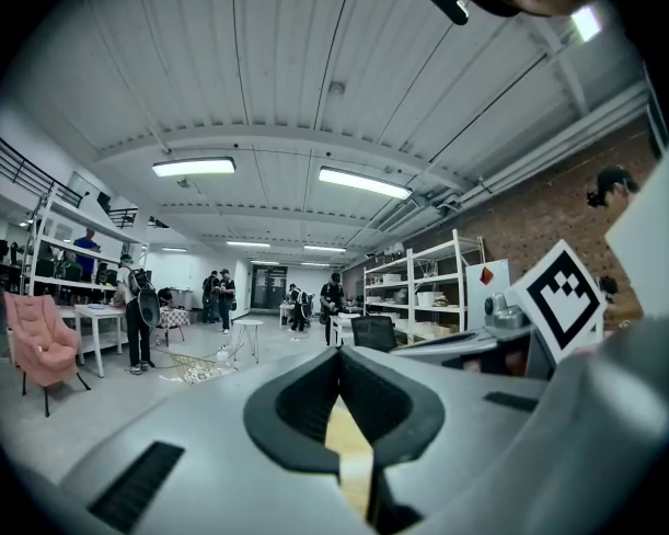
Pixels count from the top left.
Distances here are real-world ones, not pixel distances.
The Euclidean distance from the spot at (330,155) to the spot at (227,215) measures 9ft.
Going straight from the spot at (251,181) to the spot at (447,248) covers 11ft.
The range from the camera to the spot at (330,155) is 6ft.
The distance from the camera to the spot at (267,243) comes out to 15ft.
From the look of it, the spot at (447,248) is 7ft from the camera.
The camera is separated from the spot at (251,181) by 8ft.
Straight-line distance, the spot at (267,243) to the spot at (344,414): 15ft.
